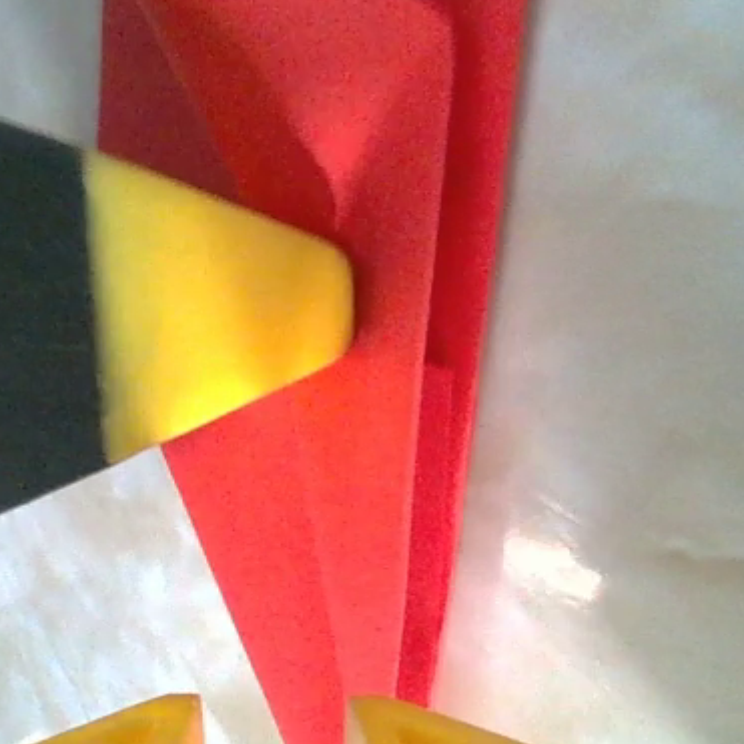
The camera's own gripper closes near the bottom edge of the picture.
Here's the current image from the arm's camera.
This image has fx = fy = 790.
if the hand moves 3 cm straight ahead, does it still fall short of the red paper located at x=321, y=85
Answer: yes
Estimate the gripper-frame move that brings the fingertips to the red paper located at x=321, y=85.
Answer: right by 0.7 cm / up by 6.9 cm / forward by 5.6 cm
